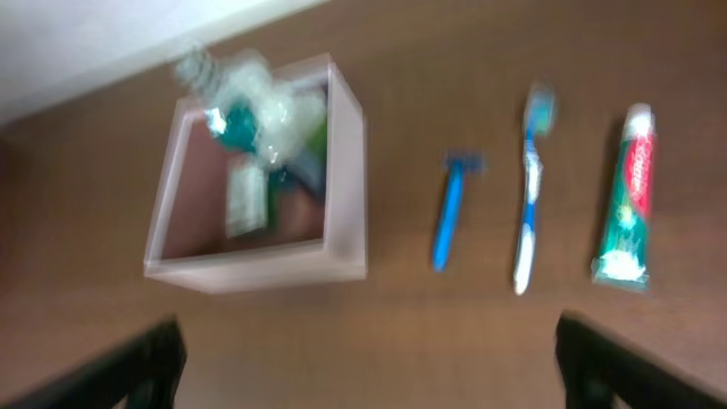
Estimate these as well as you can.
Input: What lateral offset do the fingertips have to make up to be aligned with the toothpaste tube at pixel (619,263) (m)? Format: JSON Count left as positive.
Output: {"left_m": -0.199}
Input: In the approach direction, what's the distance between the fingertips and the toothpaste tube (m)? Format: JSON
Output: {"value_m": 0.167}
